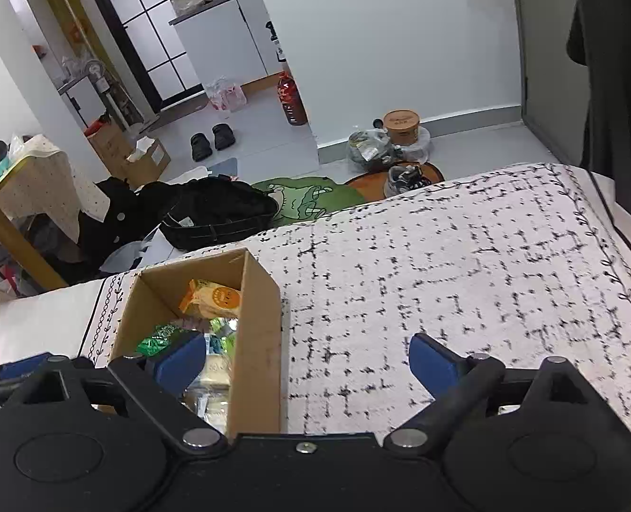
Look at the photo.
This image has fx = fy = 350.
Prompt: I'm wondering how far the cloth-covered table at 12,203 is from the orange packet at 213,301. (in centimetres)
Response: About 121 cm

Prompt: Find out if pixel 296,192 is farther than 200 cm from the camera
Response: No

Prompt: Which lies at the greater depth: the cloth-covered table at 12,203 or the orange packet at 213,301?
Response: The cloth-covered table

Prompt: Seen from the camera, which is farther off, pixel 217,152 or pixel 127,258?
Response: Pixel 217,152

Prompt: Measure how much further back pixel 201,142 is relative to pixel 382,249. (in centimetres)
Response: About 140 cm

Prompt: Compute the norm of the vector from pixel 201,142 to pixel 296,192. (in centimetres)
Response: About 82 cm

